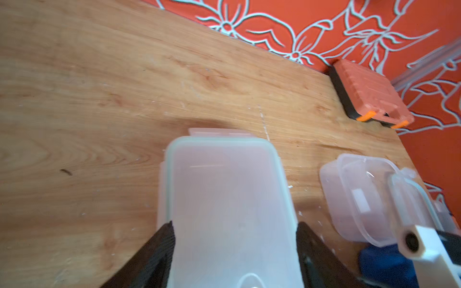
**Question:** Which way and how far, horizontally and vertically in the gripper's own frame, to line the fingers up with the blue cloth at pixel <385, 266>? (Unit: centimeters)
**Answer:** 23.5 cm right, 19.0 cm down.

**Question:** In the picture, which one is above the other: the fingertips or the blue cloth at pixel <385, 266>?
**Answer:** The fingertips.

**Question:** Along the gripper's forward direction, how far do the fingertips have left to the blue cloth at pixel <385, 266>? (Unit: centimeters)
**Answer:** 7.7 cm.

